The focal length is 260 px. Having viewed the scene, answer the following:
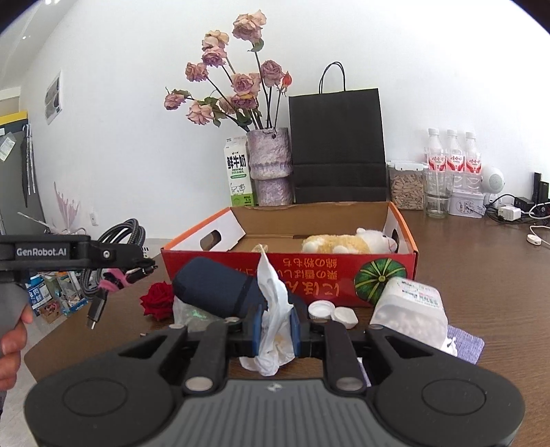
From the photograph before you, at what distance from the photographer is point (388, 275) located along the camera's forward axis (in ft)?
0.837

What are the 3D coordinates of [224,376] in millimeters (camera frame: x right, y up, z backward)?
(-14, -34, -61)

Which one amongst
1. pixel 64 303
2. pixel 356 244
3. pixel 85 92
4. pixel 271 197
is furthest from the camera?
pixel 64 303

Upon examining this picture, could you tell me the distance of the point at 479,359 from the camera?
0.554 feet

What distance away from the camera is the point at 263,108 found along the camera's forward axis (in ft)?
2.210

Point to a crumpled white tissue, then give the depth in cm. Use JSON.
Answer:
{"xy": [272, 292], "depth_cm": 12.5}

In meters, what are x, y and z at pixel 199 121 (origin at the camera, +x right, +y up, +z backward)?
(-0.208, 0.346, -0.617)

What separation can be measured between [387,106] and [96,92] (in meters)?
1.446

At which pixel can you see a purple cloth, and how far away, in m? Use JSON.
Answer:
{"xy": [468, 344], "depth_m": 0.185}

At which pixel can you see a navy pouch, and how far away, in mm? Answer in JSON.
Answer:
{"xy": [213, 289], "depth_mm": 238}

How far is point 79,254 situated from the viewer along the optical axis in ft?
0.373

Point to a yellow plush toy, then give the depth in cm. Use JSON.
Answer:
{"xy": [344, 242], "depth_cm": 31.4}

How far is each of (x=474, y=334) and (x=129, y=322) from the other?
0.428 meters

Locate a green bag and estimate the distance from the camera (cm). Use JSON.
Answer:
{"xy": [193, 315], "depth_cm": 23.8}

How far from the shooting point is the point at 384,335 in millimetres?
82

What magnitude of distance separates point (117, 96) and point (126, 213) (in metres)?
0.626

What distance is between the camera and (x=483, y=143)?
529 millimetres

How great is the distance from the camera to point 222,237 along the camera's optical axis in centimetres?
47.8

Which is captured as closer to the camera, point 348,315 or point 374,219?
point 348,315

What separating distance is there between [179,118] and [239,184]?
41.8 centimetres

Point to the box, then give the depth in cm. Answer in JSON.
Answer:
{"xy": [309, 272], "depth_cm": 28.0}

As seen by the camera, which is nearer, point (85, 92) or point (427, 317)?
point (427, 317)

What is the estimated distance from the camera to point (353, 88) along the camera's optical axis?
0.624m
